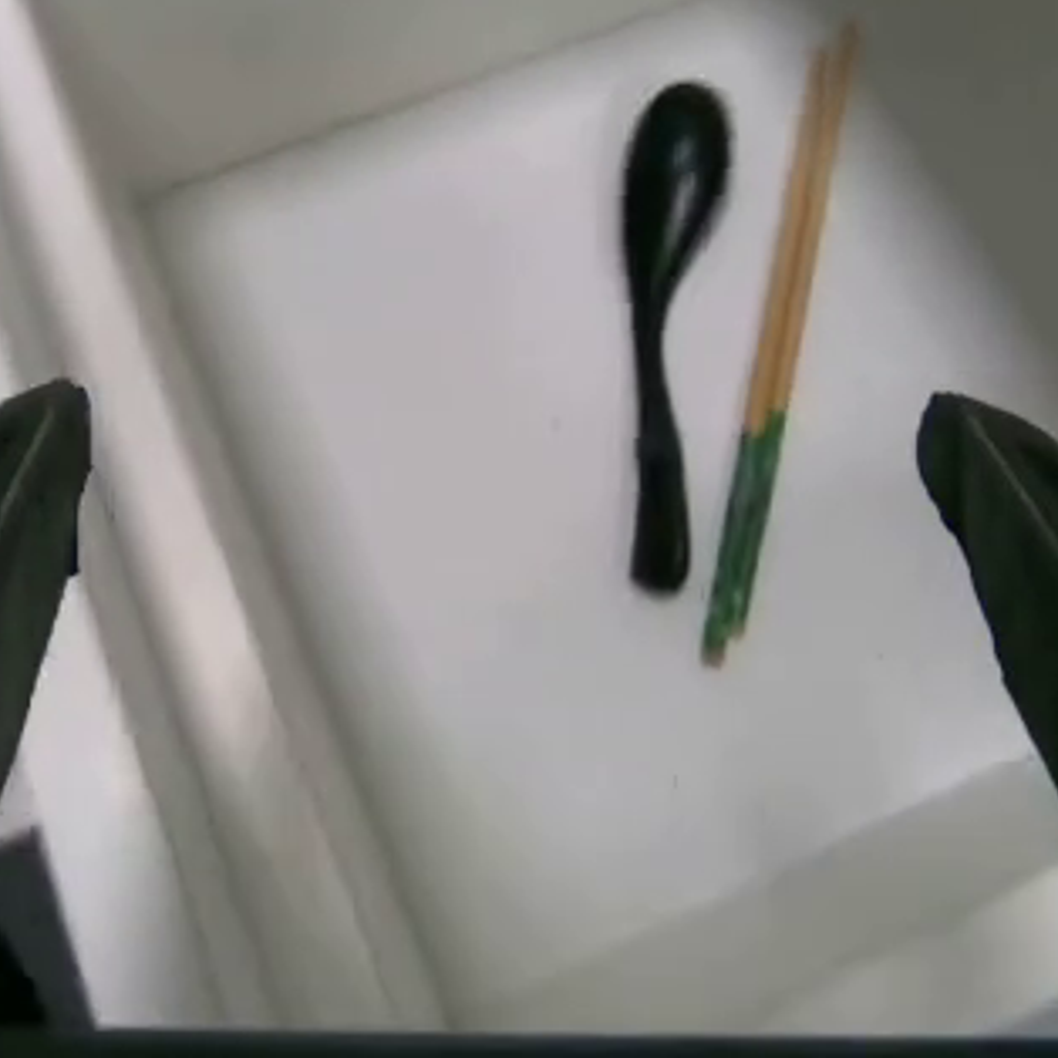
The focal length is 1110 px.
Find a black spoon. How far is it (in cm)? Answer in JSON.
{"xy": [685, 136], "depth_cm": 36.6}
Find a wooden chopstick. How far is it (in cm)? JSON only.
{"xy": [790, 284], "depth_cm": 37.9}
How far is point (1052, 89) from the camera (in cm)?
40.3
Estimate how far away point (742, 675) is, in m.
0.34
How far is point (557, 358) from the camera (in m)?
0.38
